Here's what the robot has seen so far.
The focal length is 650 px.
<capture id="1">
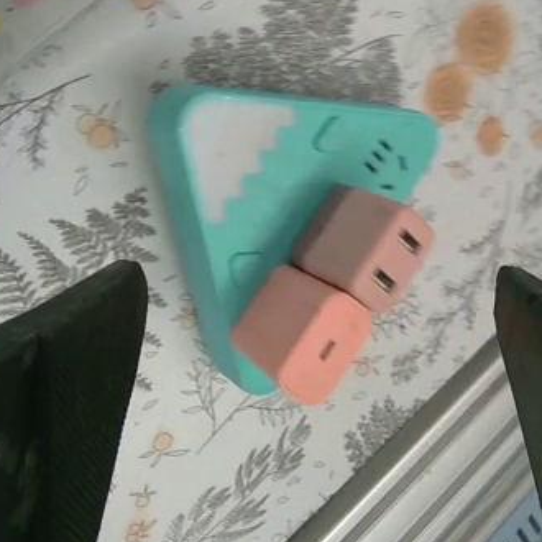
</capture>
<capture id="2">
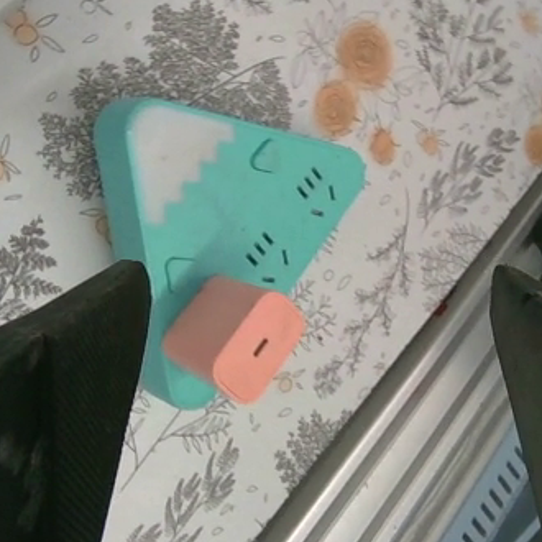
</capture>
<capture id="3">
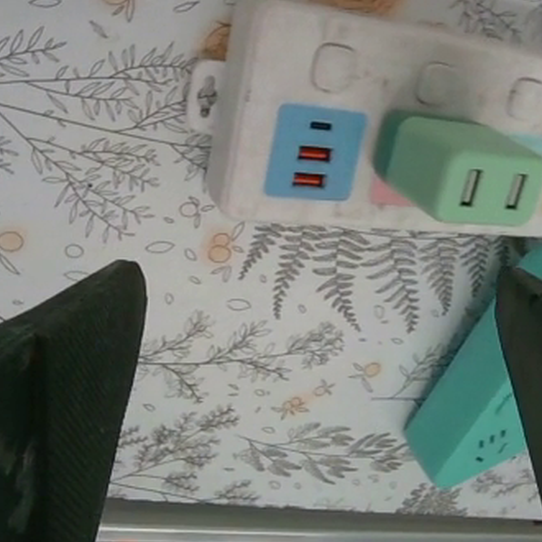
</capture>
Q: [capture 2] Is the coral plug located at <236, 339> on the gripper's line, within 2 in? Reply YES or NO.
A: NO
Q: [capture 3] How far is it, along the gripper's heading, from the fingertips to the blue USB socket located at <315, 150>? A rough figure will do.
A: I'd say 3 in.
